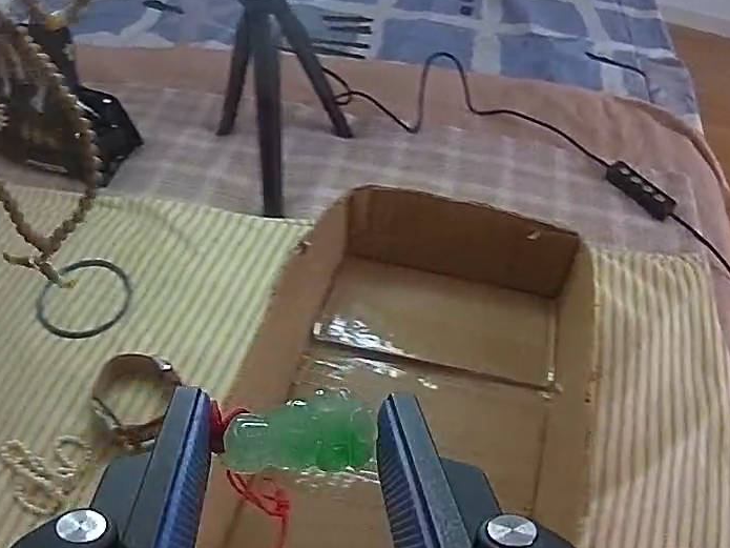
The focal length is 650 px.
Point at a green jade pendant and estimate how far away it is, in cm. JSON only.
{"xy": [308, 438], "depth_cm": 11.6}
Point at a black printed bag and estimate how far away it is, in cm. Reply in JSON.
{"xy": [40, 117], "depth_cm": 52.0}
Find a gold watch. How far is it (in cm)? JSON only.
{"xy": [129, 396], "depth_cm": 38.8}
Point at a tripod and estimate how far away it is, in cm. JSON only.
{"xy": [262, 32], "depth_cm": 45.5}
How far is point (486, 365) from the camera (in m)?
0.38
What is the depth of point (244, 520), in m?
0.32
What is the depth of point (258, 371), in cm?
33.9
